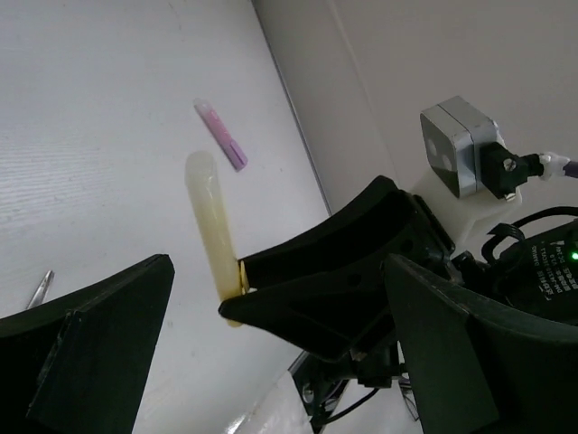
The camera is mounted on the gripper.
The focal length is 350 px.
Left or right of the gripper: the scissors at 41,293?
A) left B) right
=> A
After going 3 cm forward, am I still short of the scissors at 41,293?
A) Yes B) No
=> A
